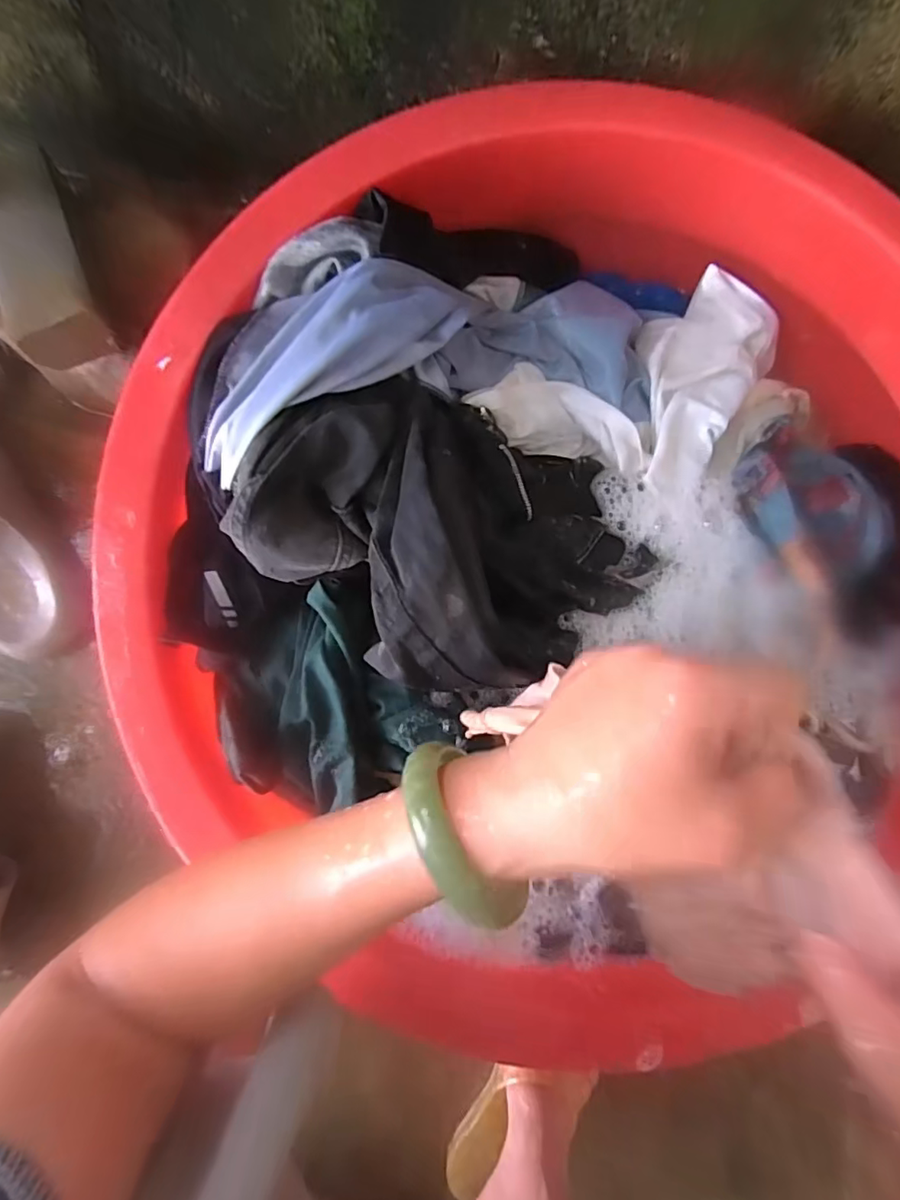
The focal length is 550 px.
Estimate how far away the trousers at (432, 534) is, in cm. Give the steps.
Edge pixels: (264, 429), (570, 661)
Actual span ~ 27.2 cm
Span in pixels = sqrt((570 - 264)**2 + (661 - 429)**2) = 384 px
Depth = focal length * actual span / span in pixels = 550 * 27.2 / 384 = 39.0 cm
